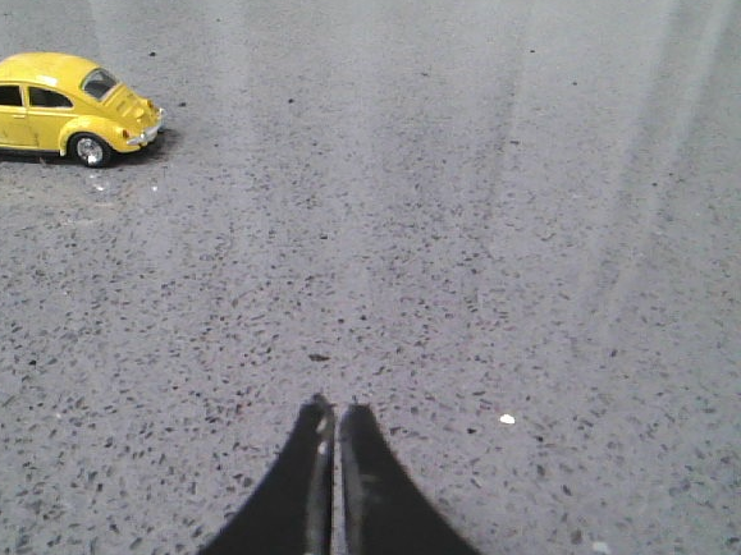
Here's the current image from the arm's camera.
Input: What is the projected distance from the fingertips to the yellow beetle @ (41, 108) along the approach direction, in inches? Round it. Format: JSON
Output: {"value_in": 8}
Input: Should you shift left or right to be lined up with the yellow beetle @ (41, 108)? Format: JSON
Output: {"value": "left"}
